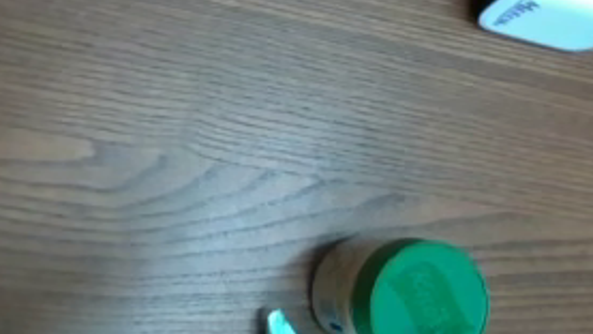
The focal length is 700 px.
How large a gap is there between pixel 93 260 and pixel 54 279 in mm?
23

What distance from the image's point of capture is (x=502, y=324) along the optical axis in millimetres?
445

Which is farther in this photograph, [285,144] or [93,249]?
[285,144]

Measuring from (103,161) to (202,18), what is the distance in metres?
0.098

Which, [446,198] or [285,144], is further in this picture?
[446,198]

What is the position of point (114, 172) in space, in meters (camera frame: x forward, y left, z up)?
(0.378, 0.099, -0.003)

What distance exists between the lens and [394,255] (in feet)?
1.099

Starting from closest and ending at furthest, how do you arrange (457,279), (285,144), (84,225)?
(457,279)
(84,225)
(285,144)

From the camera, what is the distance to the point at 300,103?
41.5 cm

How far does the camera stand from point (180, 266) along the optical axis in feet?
1.259

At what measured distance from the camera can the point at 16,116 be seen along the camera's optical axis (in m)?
0.364

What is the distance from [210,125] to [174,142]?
2.3 centimetres

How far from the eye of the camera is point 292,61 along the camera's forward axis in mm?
415

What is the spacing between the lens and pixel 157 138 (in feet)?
1.268

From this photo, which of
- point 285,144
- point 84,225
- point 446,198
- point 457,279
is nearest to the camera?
point 457,279

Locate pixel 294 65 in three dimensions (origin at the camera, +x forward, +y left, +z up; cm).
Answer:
(41.5, 0.2, 5.8)

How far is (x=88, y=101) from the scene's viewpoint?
377 mm

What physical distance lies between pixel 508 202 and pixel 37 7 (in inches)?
11.97

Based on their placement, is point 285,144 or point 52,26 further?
point 285,144

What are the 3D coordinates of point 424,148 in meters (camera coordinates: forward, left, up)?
(0.438, -0.079, 0.010)

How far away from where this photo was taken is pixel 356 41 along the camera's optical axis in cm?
42.9

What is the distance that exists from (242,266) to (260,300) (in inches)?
0.88

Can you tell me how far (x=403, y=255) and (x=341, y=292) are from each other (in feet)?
0.136
